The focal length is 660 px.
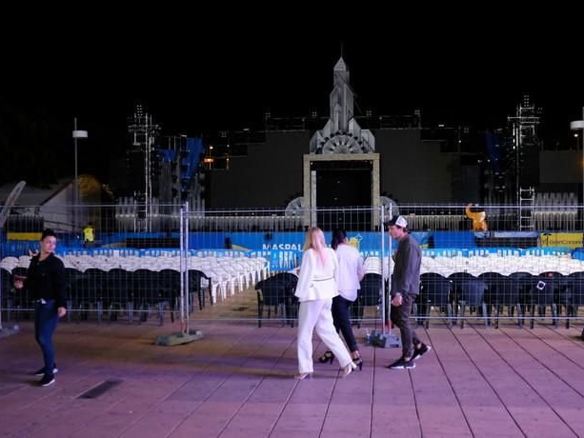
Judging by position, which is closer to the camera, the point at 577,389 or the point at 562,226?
the point at 577,389

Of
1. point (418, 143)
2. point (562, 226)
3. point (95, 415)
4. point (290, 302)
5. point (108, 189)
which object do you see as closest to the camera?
point (95, 415)

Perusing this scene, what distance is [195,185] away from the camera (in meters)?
30.2

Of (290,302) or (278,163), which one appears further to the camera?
(278,163)

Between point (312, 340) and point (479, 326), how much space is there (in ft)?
8.88

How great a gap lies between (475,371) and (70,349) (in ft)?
15.5

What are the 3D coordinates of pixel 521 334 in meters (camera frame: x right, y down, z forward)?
(3.11, 1.57, 8.85)

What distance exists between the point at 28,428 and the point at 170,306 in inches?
230

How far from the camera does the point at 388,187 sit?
29671 millimetres

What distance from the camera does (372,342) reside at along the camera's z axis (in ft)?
27.0

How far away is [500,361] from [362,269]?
72.4 inches

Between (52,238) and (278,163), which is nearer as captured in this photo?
(52,238)

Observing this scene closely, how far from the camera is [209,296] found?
13.6 meters

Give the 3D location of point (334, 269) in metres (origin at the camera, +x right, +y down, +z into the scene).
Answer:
(0.42, 0.50, 6.49)

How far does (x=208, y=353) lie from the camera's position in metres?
7.68

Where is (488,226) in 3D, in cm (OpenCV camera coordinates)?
(720, 26, 2399)

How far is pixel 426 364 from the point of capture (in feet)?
23.0

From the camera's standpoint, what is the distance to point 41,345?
620cm

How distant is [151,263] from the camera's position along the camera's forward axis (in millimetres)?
12926

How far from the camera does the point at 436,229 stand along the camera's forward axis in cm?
2487

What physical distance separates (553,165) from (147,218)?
17436 mm

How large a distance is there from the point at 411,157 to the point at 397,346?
22183mm

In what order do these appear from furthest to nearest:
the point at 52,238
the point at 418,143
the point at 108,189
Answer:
the point at 108,189
the point at 418,143
the point at 52,238
